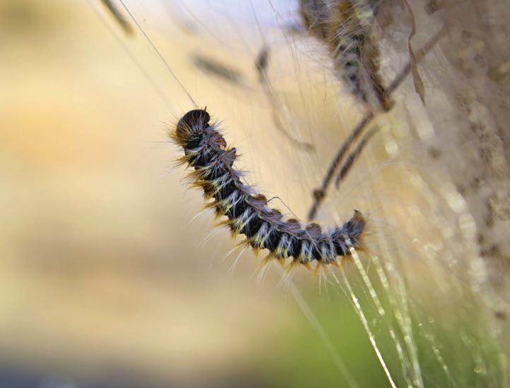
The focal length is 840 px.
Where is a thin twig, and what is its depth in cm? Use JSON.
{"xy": [363, 123], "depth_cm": 10.1}
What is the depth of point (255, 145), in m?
0.118
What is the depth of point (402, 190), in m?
0.108
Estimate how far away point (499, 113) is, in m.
0.090
